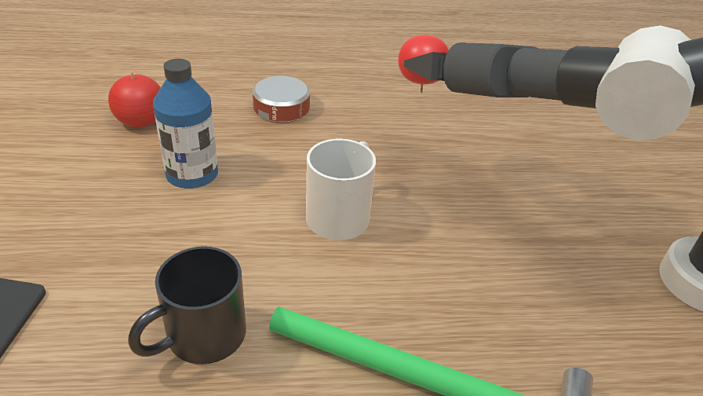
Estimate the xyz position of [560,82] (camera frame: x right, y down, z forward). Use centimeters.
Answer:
(18.9, -10.4, 54.2)

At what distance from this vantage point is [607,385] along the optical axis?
572 mm

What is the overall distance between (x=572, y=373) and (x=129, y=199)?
534 millimetres

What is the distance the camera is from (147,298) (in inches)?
24.31

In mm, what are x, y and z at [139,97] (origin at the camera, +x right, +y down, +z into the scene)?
(-285, -134, 804)

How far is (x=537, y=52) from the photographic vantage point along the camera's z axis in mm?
571

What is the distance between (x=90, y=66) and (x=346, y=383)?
70.4 cm

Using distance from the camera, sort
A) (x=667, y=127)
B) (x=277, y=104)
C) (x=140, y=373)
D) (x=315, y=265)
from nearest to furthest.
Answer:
1. (x=667, y=127)
2. (x=140, y=373)
3. (x=315, y=265)
4. (x=277, y=104)

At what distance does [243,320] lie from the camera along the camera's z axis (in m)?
0.573

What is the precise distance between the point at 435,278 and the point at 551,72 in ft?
0.824

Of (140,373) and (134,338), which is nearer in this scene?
(134,338)

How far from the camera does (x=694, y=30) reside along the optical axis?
4.059 ft

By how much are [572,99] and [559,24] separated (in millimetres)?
755

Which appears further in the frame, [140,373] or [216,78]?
[216,78]

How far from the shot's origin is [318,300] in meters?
0.629

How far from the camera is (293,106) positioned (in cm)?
86.3

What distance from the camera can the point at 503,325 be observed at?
61.9cm

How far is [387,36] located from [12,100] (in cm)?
63.9

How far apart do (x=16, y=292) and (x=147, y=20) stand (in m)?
0.667

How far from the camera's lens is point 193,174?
741mm

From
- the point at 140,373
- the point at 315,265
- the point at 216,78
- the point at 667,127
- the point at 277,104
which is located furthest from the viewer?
the point at 216,78

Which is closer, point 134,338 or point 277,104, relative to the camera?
point 134,338

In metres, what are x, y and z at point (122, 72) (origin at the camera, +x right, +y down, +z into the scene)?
(-0.368, -0.201, 0.962)
